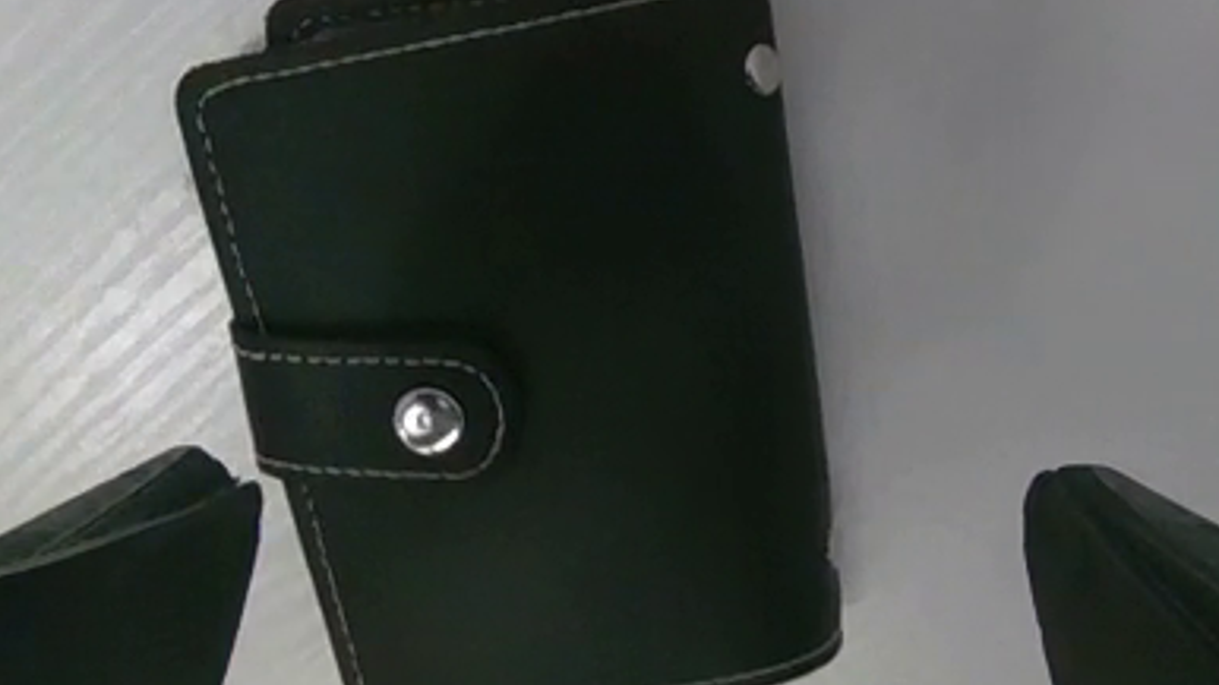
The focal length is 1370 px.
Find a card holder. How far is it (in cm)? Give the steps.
Location: (516, 317)
Edge pixels: (240, 383), (810, 311)
Apparent span = sqrt((810 - 240)**2 + (383 - 311)**2) = 575 px
Real span ~ 8.2 cm
Distance from the camera = focal length * real span / apparent span = 1370 * 8.2 / 575 = 19.5 cm
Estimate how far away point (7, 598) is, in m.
0.096
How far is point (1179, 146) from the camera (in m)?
0.205
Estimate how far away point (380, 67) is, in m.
0.185
